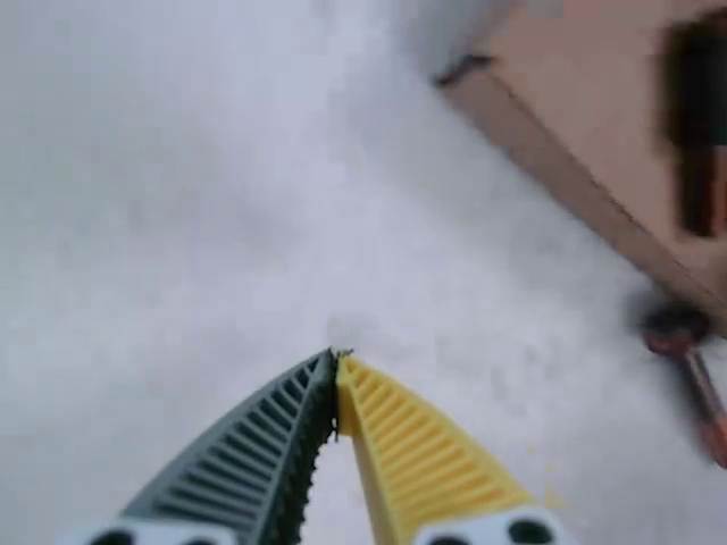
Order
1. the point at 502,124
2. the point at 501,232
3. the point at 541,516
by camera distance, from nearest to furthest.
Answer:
the point at 541,516, the point at 502,124, the point at 501,232

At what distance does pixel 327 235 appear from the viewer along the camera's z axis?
0.560 feet

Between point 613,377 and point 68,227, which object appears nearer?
point 68,227

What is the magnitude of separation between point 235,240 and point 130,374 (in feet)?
0.187

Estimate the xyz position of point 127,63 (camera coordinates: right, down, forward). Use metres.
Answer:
(-0.072, -0.065, 0.158)

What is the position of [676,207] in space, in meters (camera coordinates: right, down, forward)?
(0.108, -0.023, 0.178)

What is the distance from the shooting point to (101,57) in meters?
0.157

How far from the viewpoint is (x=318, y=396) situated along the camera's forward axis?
0.362 feet

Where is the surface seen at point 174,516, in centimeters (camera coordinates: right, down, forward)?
(-2.8, 3.6, 7.7)

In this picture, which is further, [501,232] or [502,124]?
[501,232]

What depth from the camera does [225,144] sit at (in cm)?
16.4

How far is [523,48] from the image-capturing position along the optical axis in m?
0.165

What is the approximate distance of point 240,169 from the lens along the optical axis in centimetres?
16.5

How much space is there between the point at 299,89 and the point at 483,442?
0.138 meters

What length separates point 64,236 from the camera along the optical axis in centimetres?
16.3

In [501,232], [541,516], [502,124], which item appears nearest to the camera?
[541,516]

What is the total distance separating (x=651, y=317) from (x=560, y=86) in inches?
3.45

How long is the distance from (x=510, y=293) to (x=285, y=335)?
7.9 centimetres

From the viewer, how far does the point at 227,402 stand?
0.576 ft

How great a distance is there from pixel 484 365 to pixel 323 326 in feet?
0.194

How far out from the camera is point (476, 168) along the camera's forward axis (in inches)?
6.79

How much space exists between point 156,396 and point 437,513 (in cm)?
12.4
